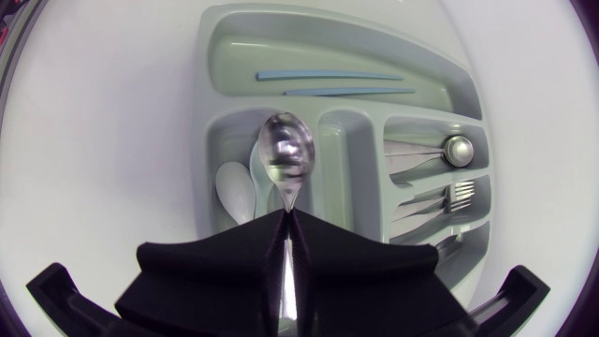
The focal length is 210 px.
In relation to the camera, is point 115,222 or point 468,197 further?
point 468,197

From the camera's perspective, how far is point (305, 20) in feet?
0.466

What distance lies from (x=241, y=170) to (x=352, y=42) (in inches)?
6.00

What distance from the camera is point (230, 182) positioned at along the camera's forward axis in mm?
137

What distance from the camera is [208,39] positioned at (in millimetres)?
119

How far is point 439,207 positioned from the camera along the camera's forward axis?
213mm

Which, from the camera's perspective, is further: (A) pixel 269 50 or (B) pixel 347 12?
(B) pixel 347 12

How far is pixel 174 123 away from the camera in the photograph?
138 millimetres

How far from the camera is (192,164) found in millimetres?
110

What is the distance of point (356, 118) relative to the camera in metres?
0.140

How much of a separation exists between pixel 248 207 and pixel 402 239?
156mm

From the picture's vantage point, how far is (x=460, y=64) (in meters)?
0.202

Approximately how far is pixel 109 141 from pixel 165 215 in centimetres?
7.3

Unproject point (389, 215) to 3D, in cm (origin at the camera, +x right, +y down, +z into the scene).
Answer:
(6.9, 4.1, 13.4)

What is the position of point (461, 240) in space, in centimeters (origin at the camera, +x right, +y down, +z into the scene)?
(25.2, 12.1, 22.0)

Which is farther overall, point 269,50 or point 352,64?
point 352,64

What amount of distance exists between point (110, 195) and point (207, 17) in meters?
0.148

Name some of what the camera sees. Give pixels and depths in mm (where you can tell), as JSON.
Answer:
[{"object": "spoon", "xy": [284, 153]}, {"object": "drawer organizer", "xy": [327, 27], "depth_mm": 152}]
